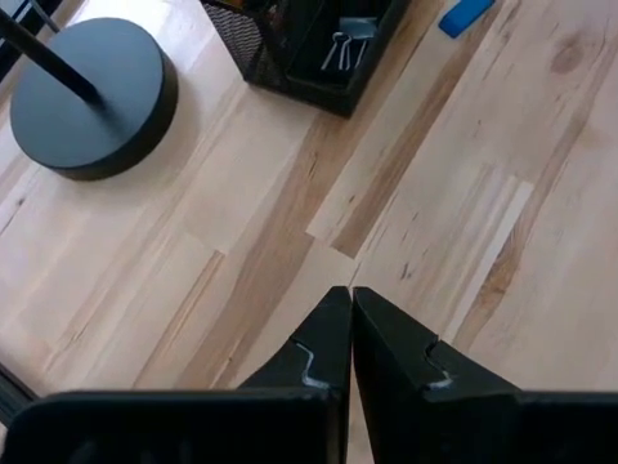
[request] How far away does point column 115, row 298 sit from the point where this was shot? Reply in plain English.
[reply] It's 34.4 centimeters away.
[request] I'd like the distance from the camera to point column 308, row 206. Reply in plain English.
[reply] Approximately 33.0 centimeters.
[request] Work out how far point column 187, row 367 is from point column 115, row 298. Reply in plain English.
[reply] Estimated: 8.7 centimeters.
